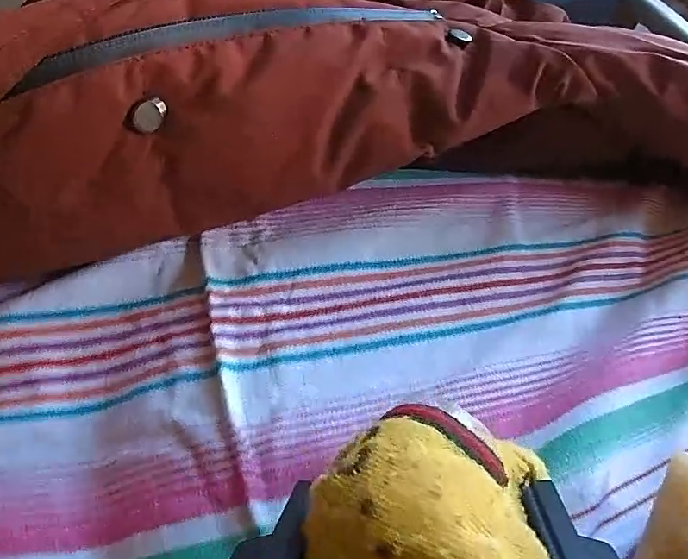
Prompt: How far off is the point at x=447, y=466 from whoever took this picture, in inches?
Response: 3 inches

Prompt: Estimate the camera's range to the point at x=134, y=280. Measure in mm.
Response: 160 millimeters

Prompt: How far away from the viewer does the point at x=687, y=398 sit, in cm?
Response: 16 centimeters

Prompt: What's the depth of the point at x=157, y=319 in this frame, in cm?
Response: 15 centimeters

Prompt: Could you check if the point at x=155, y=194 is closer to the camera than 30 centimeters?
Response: Yes

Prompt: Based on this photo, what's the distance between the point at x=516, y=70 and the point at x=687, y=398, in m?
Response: 0.14 meters

